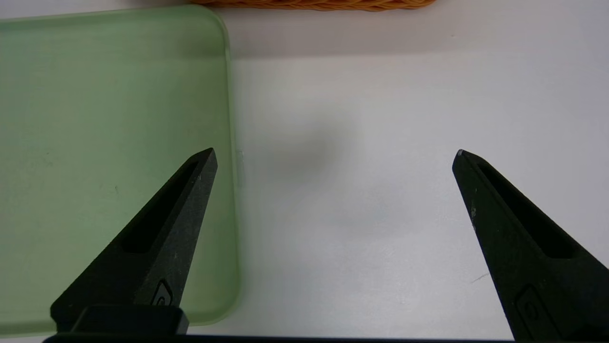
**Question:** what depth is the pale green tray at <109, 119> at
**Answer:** ~27.2 cm

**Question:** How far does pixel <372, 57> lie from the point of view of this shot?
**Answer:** ~27.3 cm

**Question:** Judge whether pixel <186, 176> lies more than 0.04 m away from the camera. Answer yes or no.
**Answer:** yes

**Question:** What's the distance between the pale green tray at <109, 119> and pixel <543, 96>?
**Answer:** ~38.2 cm

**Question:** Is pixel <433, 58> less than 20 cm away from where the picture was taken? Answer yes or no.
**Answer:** no

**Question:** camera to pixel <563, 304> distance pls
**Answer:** ~6.3 cm

